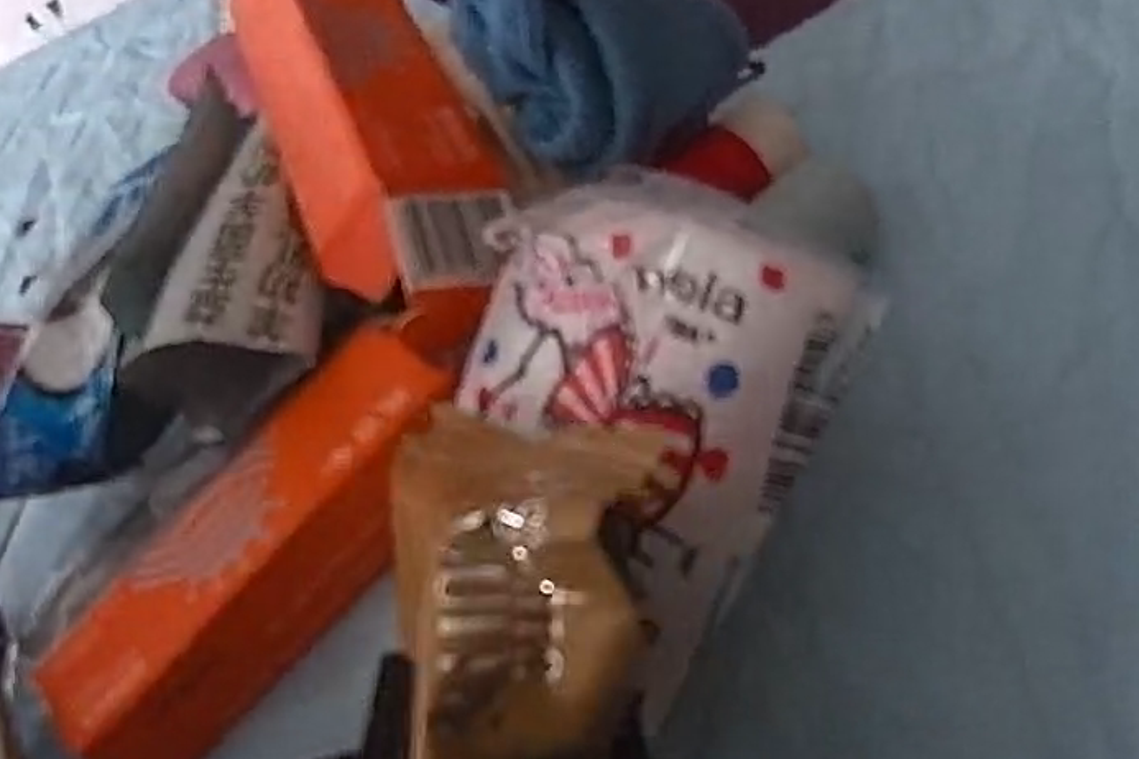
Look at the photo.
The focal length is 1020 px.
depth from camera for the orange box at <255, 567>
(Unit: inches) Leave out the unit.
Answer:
6.4
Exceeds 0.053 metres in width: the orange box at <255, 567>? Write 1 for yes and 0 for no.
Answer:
0
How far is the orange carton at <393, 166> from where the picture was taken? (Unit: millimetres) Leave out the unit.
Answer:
164
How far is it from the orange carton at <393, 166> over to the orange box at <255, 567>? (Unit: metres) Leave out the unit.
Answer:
0.070
